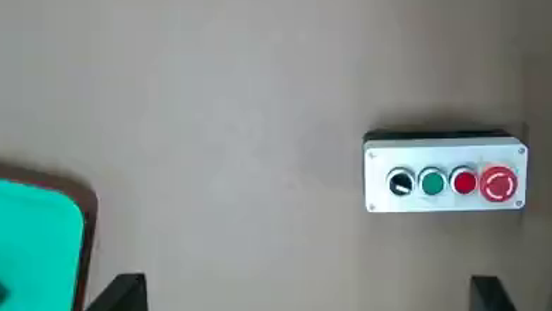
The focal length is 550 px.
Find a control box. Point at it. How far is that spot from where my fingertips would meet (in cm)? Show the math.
Where the fingertips would meet: pixel (312, 284), depth ≈ 15.6 cm
Control box: pixel (475, 173), depth ≈ 56.8 cm
Ahead = object depth - fingertip depth = 56.8 - 15.6 = 41.2 cm
Right of the fingertips ≈ 14.7 cm
Down from the fingertips ≈ 1.8 cm
Total distance = √(ahead² + right² + down²) = √(41.2² + 14.7² + 1.8²) = 43.8 cm
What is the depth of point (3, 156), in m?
0.644
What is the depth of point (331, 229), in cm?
66.0
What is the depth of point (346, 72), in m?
0.624
